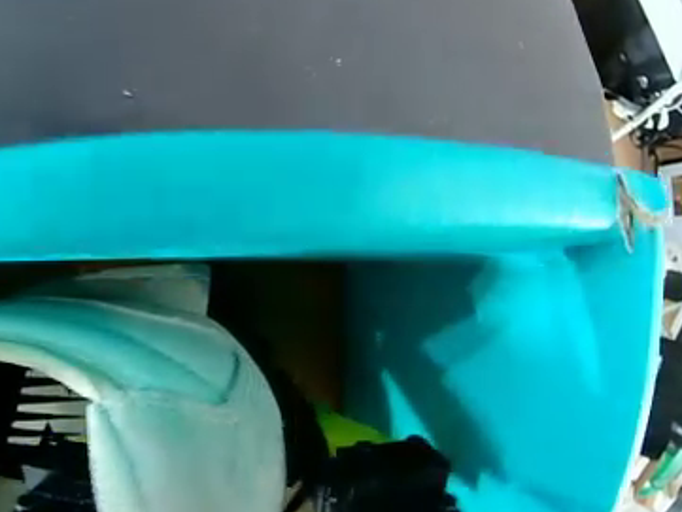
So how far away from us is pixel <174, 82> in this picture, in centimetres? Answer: About 15.3 centimetres.
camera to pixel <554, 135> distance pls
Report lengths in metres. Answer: Depth: 0.223 metres.
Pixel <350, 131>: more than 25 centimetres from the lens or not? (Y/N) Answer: N
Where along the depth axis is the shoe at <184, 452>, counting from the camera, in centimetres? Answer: It's roughly 5.4 centimetres from the lens.
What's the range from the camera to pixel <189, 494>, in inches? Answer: Depth: 2.1 inches.
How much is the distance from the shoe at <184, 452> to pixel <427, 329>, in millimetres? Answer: ~68 millimetres
